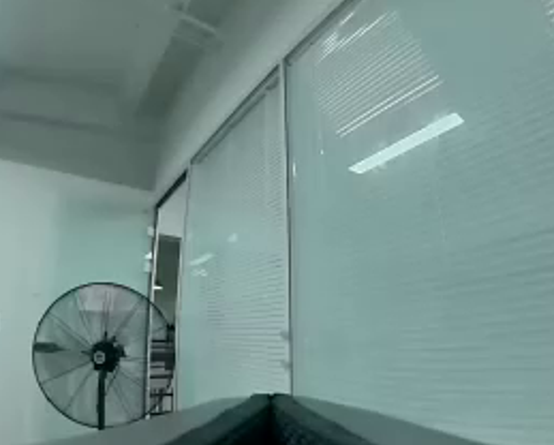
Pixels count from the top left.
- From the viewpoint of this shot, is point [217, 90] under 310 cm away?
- Yep.
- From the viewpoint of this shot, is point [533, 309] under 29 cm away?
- Nope.
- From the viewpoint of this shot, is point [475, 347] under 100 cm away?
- Yep.
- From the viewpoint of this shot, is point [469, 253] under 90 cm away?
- Yep.
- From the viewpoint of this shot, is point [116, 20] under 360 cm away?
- Yep.
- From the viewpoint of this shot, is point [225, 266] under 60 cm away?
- Nope.
